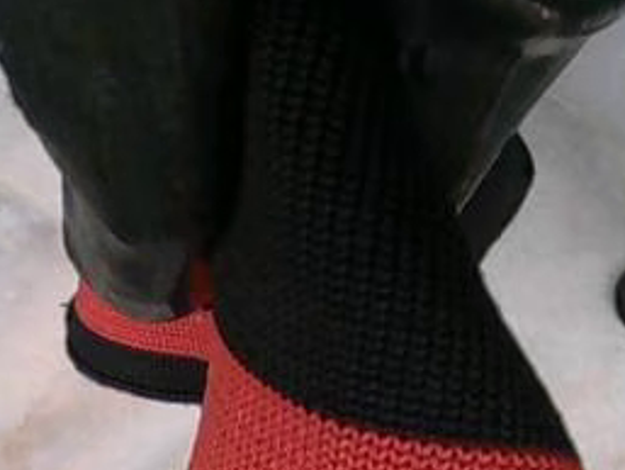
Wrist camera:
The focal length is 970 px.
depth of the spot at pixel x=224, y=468 About 6.7 cm
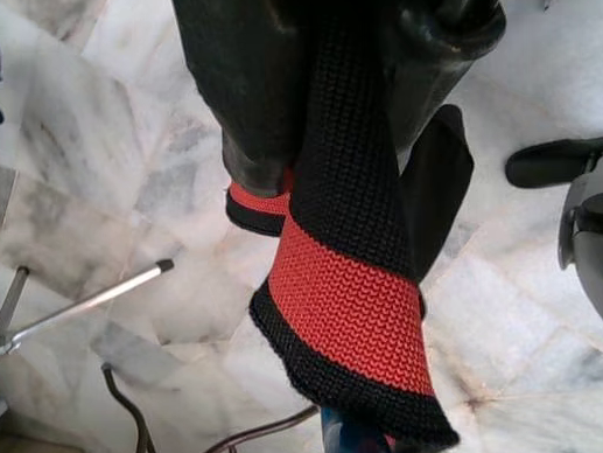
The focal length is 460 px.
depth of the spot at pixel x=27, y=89 About 92.4 cm
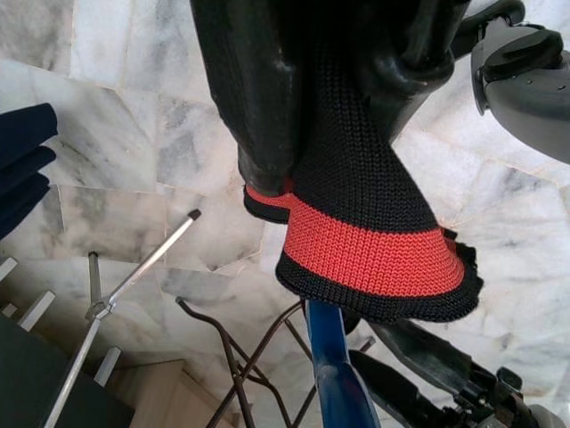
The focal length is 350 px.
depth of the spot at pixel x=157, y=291 About 127.4 cm
